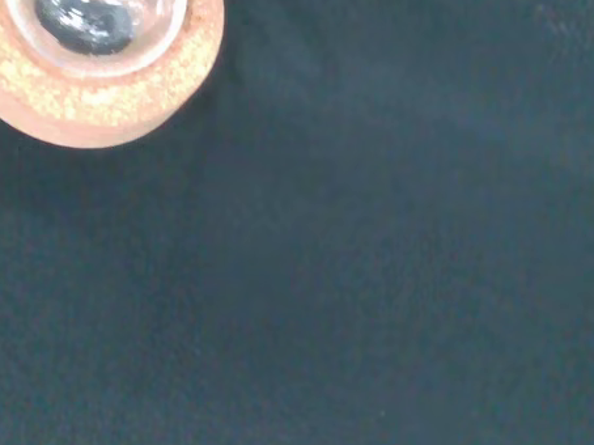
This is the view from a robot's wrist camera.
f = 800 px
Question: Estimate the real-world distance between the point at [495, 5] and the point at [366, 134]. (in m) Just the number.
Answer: 0.082

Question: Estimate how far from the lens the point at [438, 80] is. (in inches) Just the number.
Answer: 12.1

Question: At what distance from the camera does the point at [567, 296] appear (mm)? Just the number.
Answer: 319

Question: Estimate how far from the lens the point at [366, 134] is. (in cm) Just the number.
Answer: 29.2

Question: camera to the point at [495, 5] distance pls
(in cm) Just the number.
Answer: 32.2

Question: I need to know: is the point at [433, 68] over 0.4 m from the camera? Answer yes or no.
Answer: No.

